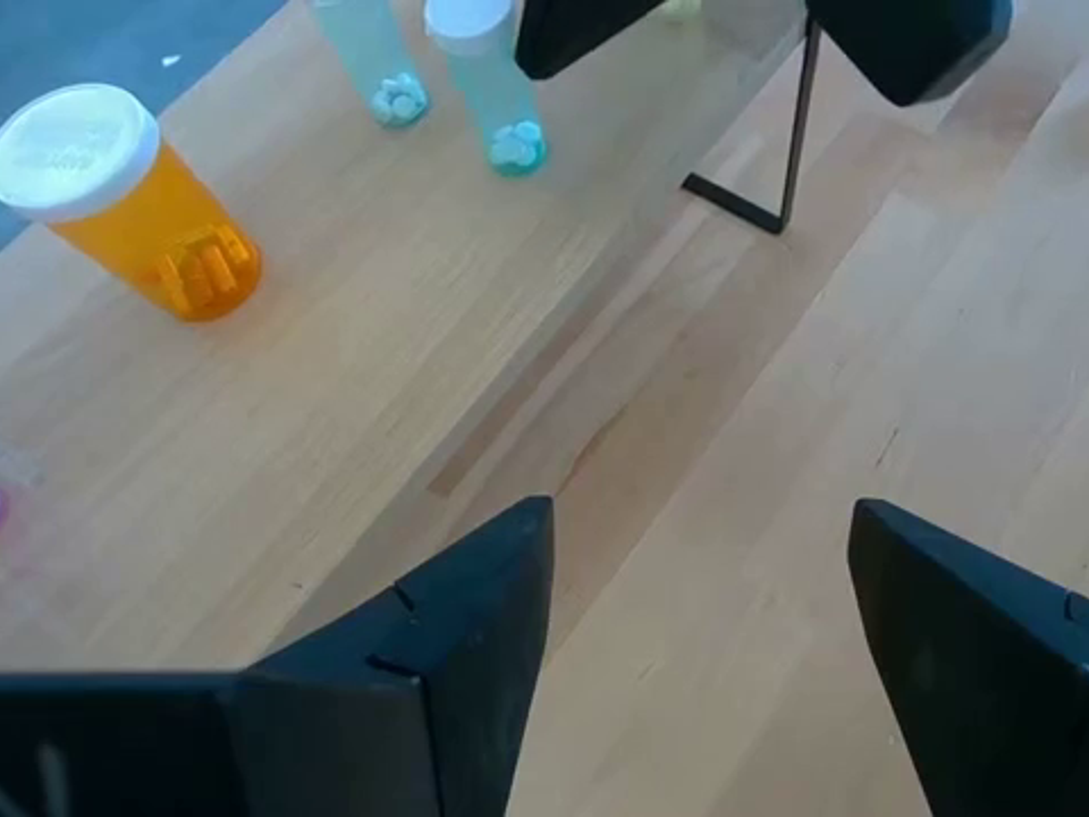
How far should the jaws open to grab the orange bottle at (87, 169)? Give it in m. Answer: 0.041m
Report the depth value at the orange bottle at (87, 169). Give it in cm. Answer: 20.4cm
